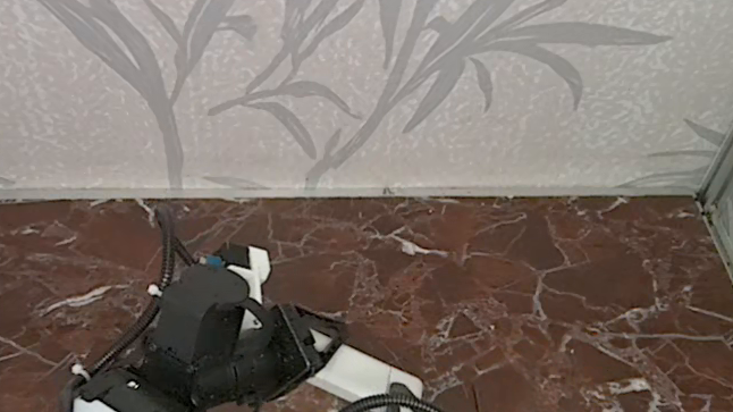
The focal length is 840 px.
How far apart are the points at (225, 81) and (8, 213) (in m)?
0.38
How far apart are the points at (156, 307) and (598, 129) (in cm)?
82.8
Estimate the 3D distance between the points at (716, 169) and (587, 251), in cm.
25.6
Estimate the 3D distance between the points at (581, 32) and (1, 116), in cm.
79.6
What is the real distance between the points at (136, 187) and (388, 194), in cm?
38.7
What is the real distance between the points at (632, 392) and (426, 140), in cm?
44.9
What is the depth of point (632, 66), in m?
1.13
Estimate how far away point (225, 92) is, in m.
1.16
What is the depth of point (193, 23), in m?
1.07
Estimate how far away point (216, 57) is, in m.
1.12
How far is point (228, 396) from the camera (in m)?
0.71
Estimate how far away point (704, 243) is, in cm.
119.6
